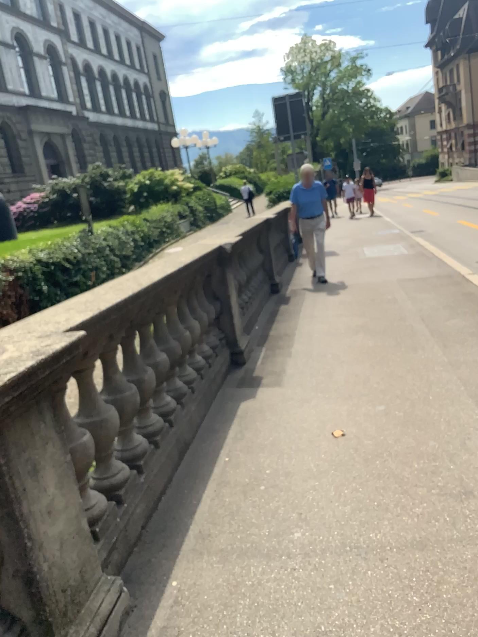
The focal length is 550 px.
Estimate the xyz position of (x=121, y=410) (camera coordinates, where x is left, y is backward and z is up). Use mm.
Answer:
(545, -2564, -427)

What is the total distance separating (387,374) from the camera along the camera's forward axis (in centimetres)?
396

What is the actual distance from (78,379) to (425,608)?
4.85ft

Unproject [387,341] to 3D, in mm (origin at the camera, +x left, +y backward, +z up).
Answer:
(-1250, -4639, -192)

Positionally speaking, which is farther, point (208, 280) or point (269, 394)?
point (208, 280)

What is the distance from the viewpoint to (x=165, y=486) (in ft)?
9.14

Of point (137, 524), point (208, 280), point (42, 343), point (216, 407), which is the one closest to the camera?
point (42, 343)

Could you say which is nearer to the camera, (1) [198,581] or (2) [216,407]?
(1) [198,581]

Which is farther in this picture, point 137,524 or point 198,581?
point 137,524

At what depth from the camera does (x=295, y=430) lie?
3.28 m

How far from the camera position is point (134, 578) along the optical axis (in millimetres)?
2137

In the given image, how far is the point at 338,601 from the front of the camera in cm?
193

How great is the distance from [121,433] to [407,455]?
1449 millimetres

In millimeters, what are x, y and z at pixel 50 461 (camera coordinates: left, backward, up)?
(571, -1671, -432)

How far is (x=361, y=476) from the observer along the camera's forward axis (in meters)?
2.70

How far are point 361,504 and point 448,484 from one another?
43 centimetres

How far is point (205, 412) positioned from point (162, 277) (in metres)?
1.13

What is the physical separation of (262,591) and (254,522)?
42 centimetres

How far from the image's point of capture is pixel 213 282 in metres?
4.39

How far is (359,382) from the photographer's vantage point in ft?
12.8

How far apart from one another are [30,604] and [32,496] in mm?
316

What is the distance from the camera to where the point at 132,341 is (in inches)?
107

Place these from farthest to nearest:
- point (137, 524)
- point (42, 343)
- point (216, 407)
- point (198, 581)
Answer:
point (216, 407), point (137, 524), point (198, 581), point (42, 343)
